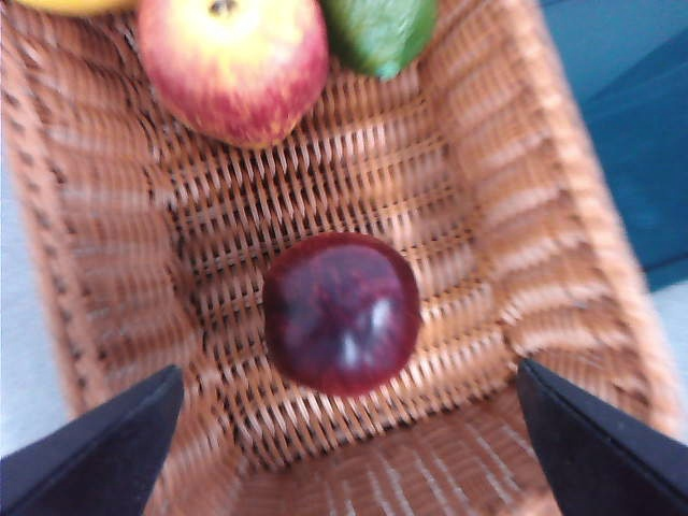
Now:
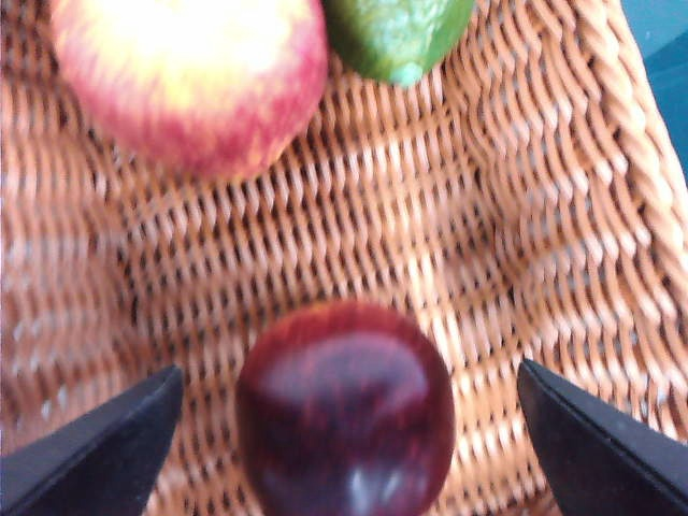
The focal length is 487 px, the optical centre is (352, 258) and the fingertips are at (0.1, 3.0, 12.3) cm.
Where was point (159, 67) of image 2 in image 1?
[216, 58]
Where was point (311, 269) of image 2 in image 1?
[316, 219]
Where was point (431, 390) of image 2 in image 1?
[401, 283]
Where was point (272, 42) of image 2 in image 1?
[290, 43]
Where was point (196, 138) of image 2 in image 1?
[237, 109]
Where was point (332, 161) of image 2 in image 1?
[332, 138]
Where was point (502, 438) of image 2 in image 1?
[464, 351]
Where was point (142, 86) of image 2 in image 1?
[203, 72]
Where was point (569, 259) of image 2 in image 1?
[511, 207]
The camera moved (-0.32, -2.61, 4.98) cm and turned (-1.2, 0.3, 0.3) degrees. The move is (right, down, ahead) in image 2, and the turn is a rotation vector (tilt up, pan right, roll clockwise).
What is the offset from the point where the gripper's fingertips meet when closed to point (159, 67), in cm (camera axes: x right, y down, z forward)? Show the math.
Match in image 1: (216, 58)
Lens distortion: small
With the camera's turn undone = (216, 58) rotated by (1.2, -0.3, -0.3) degrees = (211, 46)
Shift in x = 211 - 159 = 52 px
Pixels from centre = 211 - 352 = -141 px
Depth = (focal length * move right - pixels from centre * move ahead) / shift = (487 * (-0.32) - (-141) * 4.98) / 52 = (-155.84 - (-702.18)) / 52 = 546.34 / 52 = 10.5 cm
Right of the camera = (x - centre x) * depth / focal length = (159 - 352) * 10.5 / 487 = -4.2 cm
Down from the camera = (y - centre y) * depth / focal length = (67 - 258) * 10.5 / 487 = -4.1 cm
From the fingertips = (right, down, depth) - fingertips = (-4.2, -4.1, 10.5) - (0.1, 3.0, 12.3) = (-4.3, -7.1, -1.8) cm
Between the fingers? no
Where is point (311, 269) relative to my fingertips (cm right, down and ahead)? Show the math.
Match in image 1: (316, 219)
Lens distortion: small
With the camera's turn undone = (316, 219) rotated by (1.2, -0.3, -0.3) degrees = (313, 209)
Shift in y = 209 - 269 = -60 px
Pixels from centre = 209 - 258 = -49 px
Depth = (focal length * move down - pixels from centre * move ahead) / shift = (487 * (-2.61) - (-49) * 4.98) / (-60) = (-1271.07 - (-244.02)) / (-60) = -1027.05 / (-60) = 17.1 cm
Right of the camera = (x - centre x) * depth / focal length = (311 - 352) * 17.1 / 487 = -1.4 cm
Down from the camera = (y - centre y) * depth / focal length = (269 - 258) * 17.1 / 487 = 0.4 cm
From the fingertips = (right, down, depth) - fingertips = (-1.4, 0.4, 17.1) - (0.1, 3.0, 12.3) = (-1.5, -2.6, 4.8) cm
Between the fingers? no
